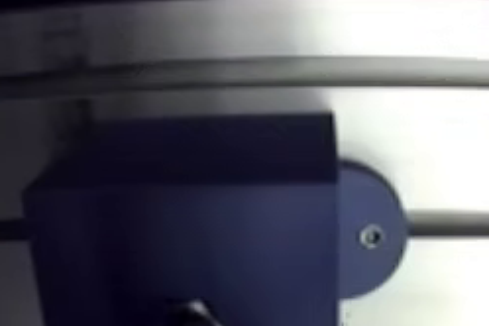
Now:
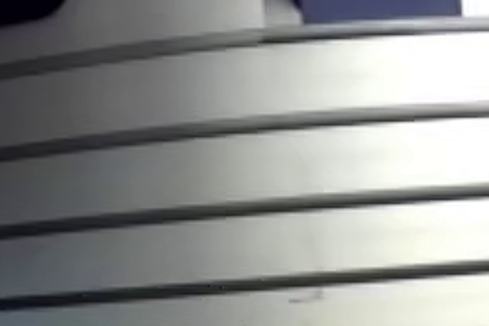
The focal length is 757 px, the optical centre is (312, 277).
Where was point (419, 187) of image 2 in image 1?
out of view
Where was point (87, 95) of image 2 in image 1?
out of view
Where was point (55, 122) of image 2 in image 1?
out of view
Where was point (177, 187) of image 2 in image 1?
out of view
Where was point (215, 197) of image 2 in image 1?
out of view
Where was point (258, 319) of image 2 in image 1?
out of view
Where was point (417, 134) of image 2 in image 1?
out of view
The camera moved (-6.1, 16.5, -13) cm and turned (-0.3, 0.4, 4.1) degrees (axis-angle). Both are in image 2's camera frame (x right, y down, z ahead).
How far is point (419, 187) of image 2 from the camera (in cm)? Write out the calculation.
In image 1: out of view, so can't triangulate
Depth ≈ 44.1 cm
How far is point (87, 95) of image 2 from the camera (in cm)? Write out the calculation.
In image 1: out of view, so can't triangulate
Depth ≈ 40.9 cm
